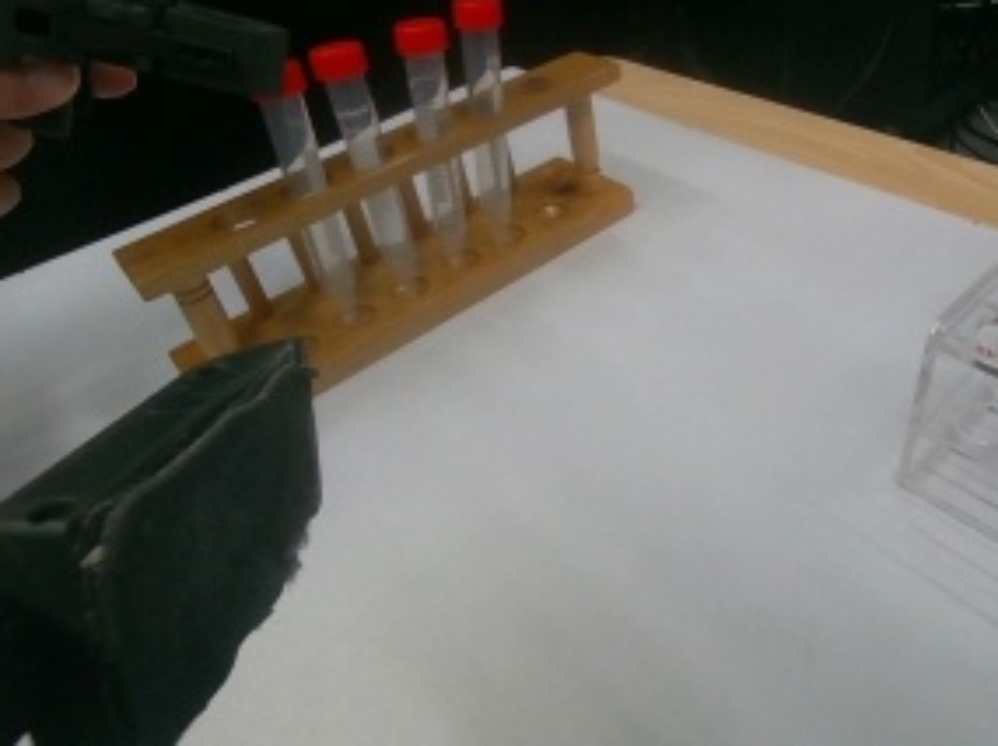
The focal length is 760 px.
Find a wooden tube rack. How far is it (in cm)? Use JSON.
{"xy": [569, 201], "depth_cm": 42.1}
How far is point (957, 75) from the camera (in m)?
1.67
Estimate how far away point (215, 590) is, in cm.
6.9
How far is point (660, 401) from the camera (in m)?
0.32
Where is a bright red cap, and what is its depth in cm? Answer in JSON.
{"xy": [337, 57], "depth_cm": 30.1}
